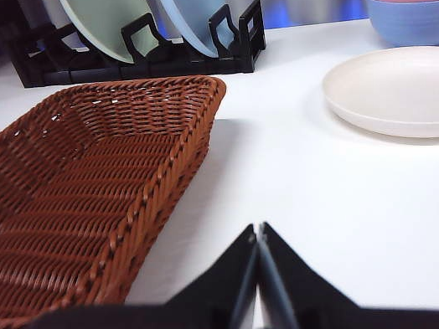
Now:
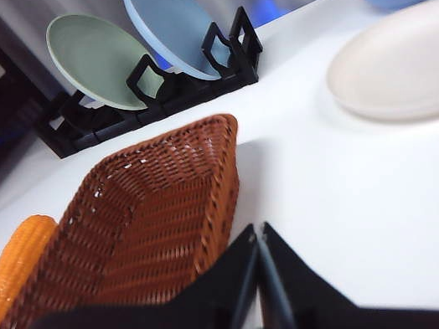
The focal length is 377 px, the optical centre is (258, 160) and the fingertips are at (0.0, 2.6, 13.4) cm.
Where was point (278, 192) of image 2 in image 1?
[246, 168]
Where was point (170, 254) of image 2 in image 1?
[109, 195]
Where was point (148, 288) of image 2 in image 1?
[78, 220]
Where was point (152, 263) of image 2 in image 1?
[88, 199]
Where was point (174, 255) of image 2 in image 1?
[113, 197]
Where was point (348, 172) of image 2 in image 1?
[323, 168]
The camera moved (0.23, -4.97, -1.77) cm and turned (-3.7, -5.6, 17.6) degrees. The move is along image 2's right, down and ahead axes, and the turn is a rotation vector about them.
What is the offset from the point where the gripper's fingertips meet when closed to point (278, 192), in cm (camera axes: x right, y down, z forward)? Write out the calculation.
In image 1: (246, 168)
Lens distortion: small
With the camera's turn undone = (246, 168) rotated by (3.7, 5.6, -17.6) degrees = (282, 142)
Parallax in y = 142 - 192 = -50 px
Pixels from centre = 142 - 160 = -18 px
Depth = (focal length * move down - pixels from centre * move ahead) / parallax = (377 * (-4.97) - (-18) * (-1.77)) / (-50) = (-1873.69 - 31.86) / (-50) = -1905.55 / (-50) = 38.1 cm
Right of the camera = (x - centre x) * depth / focal length = (278 - 258) * 38.1 / 377 = 2.0 cm
Down from the camera = (y - centre y) * depth / focal length = (192 - 160) * 38.1 / 377 = 3.2 cm
Offset = (right, down, depth) - fingertips = (2.0, 3.2, 38.1) - (0.0, 2.6, 13.4) = (2.0, 0.6, 24.7) cm
Between the fingers? no
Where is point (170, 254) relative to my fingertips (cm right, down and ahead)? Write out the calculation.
In image 1: (109, 195)
Lens distortion: small
With the camera's turn undone = (109, 195) rotated by (3.7, 5.6, -17.6) degrees = (164, 206)
Parallax in y = 206 - 254 = -48 px
Pixels from centre = 206 - 160 = 46 px
Depth = (focal length * move down - pixels from centre * move ahead) / parallax = (377 * (-4.97) - 46 * (-1.77)) / (-48) = (-1873.69 - (-81.42)) / (-48) = -1792.27 / (-48) = 37.3 cm
Right of the camera = (x - centre x) * depth / focal length = (170 - 258) * 37.3 / 377 = -8.7 cm
Down from the camera = (y - centre y) * depth / focal length = (254 - 160) * 37.3 / 377 = 9.3 cm
Offset = (right, down, depth) - fingertips = (-8.7, 9.3, 37.3) - (0.0, 2.6, 13.4) = (-8.7, 6.7, 23.9) cm
Between the fingers? no
